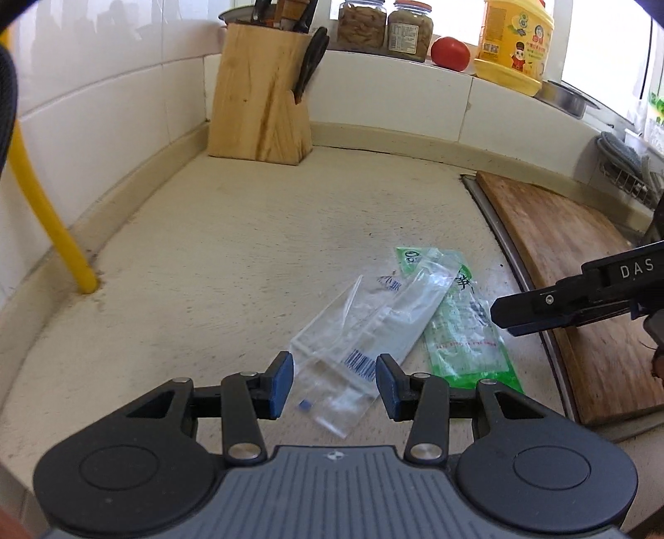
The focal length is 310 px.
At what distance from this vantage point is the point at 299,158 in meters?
0.42

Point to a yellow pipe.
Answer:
(46, 216)

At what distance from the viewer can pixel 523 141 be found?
44.1cm

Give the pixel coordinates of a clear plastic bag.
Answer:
(364,336)

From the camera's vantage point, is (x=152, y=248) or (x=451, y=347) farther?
(x=152, y=248)

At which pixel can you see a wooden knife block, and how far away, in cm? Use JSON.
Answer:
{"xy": [262, 96], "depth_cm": 35.4}

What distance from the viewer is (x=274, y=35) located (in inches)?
11.33

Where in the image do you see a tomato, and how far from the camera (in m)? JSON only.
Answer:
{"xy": [450, 54], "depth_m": 0.379}

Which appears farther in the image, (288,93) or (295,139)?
(295,139)

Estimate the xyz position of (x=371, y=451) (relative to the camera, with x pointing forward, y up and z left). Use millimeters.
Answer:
(60, -35, -8)

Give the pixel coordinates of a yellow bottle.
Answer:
(514, 42)

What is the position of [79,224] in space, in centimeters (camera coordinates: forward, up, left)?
(23.0, 6.7, 25.7)

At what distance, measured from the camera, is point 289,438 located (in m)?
0.16

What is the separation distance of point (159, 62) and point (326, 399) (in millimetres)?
455

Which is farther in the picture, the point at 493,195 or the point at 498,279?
the point at 493,195

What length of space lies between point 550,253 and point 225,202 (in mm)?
375

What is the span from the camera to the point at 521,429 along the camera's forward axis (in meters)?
0.06

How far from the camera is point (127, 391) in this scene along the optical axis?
16.5 cm

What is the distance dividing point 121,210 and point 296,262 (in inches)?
8.89

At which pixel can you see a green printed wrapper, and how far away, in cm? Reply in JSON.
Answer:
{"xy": [469, 336], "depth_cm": 21.7}

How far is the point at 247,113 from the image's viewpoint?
1.231ft

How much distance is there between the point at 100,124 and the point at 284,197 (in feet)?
0.79

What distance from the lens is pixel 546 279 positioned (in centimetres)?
24.7
